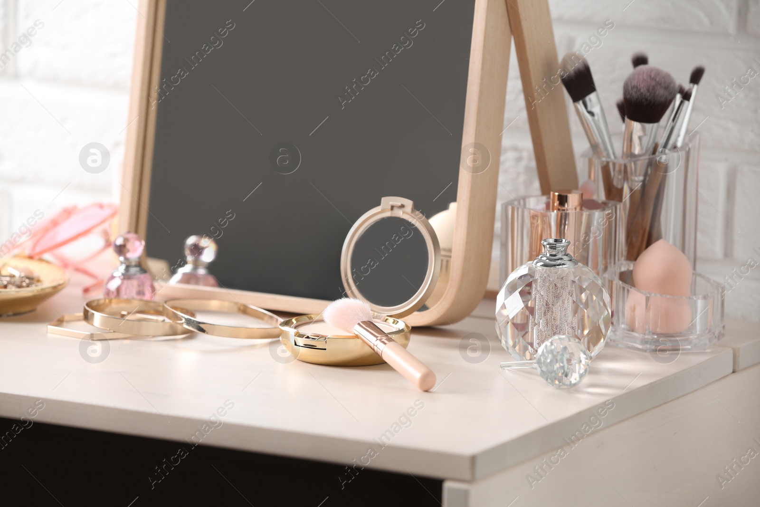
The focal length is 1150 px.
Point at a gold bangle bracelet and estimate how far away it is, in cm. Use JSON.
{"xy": [226, 307], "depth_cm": 76.4}
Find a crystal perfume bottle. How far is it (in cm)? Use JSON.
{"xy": [553, 303], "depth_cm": 64.4}
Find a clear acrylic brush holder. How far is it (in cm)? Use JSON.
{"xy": [653, 196], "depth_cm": 70.4}
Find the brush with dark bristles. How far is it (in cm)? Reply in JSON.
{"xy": [642, 144], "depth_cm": 70.5}
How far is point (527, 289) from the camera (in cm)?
64.8
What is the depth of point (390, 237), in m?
0.713
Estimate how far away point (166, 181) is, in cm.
78.0
